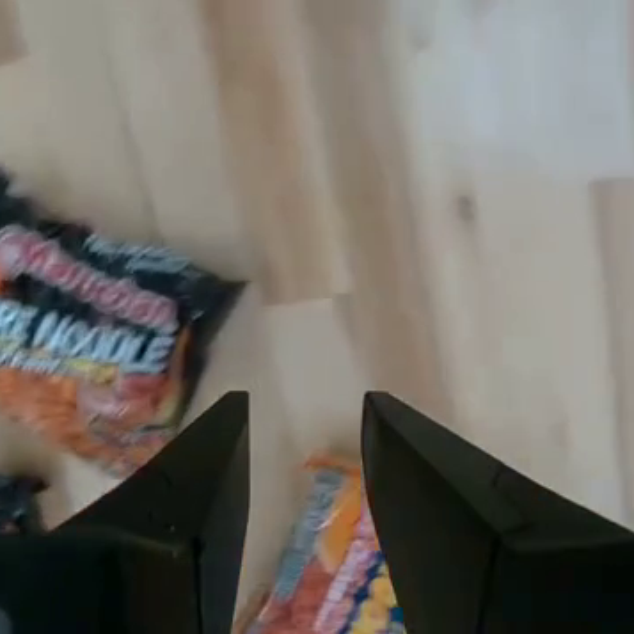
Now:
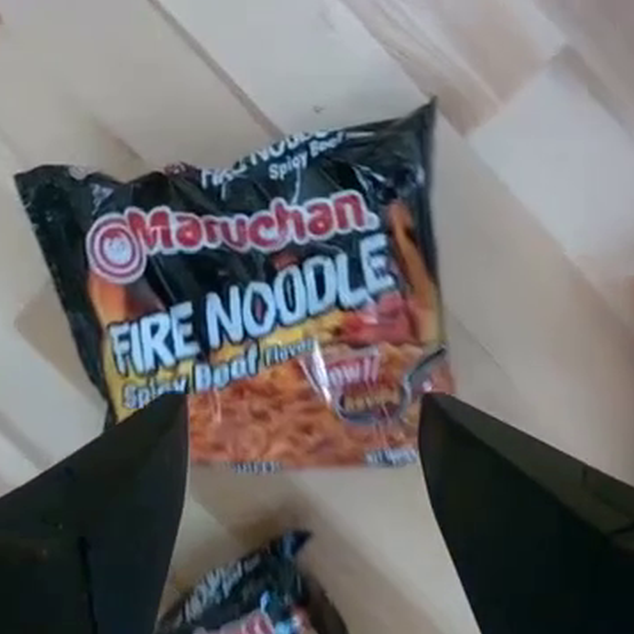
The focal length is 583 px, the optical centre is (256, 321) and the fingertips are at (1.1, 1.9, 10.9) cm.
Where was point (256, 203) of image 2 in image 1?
[110, 275]
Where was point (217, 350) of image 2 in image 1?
[36, 348]
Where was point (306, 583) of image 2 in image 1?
[29, 514]
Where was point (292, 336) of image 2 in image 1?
[83, 366]
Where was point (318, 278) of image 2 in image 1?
[117, 341]
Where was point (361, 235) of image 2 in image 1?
[159, 332]
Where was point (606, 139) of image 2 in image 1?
[343, 359]
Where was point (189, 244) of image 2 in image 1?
[54, 275]
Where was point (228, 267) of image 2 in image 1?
[71, 302]
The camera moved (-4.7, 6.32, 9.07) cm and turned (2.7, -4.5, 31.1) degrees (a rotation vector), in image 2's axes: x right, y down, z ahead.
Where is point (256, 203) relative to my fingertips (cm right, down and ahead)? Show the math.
Match in image 1: (110, 275)
Lens distortion: small
Without the rotation = (110, 275) rotated by (-2.7, 4.5, -31.1) degrees = (160, 370)
Parallax in y = 370 - 203 = 167 px
Pixels from centre = 370 - 321 = 49 px
Depth = (focal length * move down - pixels from centre * move ahead) / parallax = (583 * 6.32 - 49 * 9.07) / 167 = (3684.56 - 444.43) / 167 = 3240.13 / 167 = 19.4 cm
Right of the camera = (x - centre x) * depth / focal length = (256 - 256) * 19.4 / 583 = 0.0 cm
Down from the camera = (y - centre y) * depth / focal length = (203 - 321) * 19.4 / 583 = -3.9 cm
From the fingertips = (right, down, depth) - fingertips = (0.0, -3.9, 19.4) - (1.1, 1.9, 10.9) = (-1.1, -5.8, 8.5) cm
Between the fingers? no
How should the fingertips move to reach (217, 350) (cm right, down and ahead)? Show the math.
Match in image 1: (36, 348)
Lens distortion: small
Without the rotation = (36, 348) rotated by (-2.7, 4.5, -31.1) degrees = (135, 470)
Parallax in y = 470 - 350 = 120 px
Pixels from centre = 470 - 321 = 149 px
Depth = (focal length * move down - pixels from centre * move ahead) / parallax = (583 * 6.32 - 149 * 9.07) / 120 = (3684.56 - 1351.43) / 120 = 2333.13 / 120 = 19.4 cm
Right of the camera = (x - centre x) * depth / focal length = (217 - 256) * 19.4 / 583 = -1.3 cm
Down from the camera = (y - centre y) * depth / focal length = (350 - 321) * 19.4 / 583 = 1.0 cm
From the fingertips = (right, down, depth) - fingertips = (-1.3, 1.0, 19.4) - (1.1, 1.9, 10.9) = (-2.4, -0.9, 8.5) cm
Between the fingers? no
